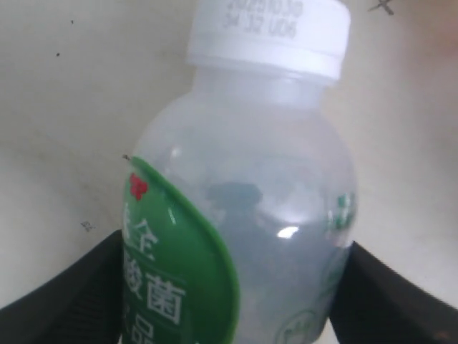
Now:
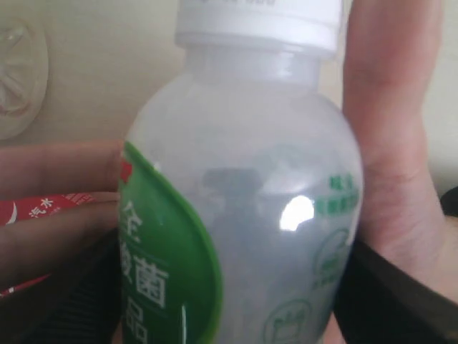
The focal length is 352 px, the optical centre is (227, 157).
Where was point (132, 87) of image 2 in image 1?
out of view
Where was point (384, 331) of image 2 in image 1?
on the gripper
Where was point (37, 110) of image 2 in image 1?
out of view
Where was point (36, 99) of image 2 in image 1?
out of view
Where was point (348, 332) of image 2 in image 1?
on the gripper
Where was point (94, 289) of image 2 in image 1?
on the gripper
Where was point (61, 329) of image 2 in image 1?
on the gripper
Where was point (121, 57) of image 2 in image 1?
out of view
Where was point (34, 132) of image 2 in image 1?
out of view
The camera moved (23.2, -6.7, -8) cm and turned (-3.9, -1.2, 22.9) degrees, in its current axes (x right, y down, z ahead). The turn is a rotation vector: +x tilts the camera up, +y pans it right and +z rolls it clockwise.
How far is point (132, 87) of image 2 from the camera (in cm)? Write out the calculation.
Match in image 1: out of view, so can't triangulate
Estimated depth ~ 18.6 cm
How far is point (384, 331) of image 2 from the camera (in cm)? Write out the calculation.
Match in image 1: it moves with the camera, so can't triangulate
Estimated depth ~ 8.3 cm
